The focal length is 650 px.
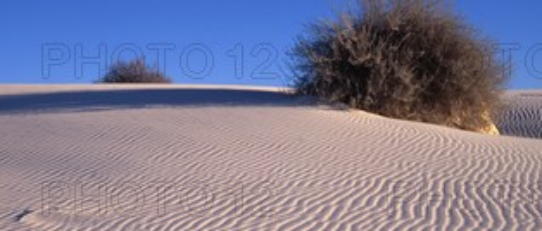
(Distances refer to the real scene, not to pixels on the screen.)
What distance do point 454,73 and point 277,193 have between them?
363 inches

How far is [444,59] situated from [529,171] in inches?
260

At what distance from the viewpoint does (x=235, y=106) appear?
15.0 meters

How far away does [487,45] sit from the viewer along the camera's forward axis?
672 inches

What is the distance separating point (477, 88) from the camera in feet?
54.9

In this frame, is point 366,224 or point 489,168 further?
point 489,168

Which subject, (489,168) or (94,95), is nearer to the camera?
(489,168)

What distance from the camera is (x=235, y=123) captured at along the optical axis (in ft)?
41.9

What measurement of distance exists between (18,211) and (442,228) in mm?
4851

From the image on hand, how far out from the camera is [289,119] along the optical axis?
13.0m

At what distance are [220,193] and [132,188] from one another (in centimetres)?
118

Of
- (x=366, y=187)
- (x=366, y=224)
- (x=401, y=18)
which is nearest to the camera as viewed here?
(x=366, y=224)

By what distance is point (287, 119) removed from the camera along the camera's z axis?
13023 mm

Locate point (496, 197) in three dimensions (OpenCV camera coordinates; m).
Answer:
(2.85, 1.05, 8.59)

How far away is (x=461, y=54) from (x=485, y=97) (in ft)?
5.37

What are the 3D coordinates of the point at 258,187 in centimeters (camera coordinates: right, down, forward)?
(-18, 95, 863)

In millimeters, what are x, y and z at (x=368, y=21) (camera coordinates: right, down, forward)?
(2376, -2313, 16368)

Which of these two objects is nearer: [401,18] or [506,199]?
[506,199]

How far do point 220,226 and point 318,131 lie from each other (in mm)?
5225

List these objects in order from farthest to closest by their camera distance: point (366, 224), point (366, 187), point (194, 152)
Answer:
point (194, 152) → point (366, 187) → point (366, 224)

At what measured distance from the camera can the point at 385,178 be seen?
9.30m

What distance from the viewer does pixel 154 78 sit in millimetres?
37960

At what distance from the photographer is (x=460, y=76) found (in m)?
16.2
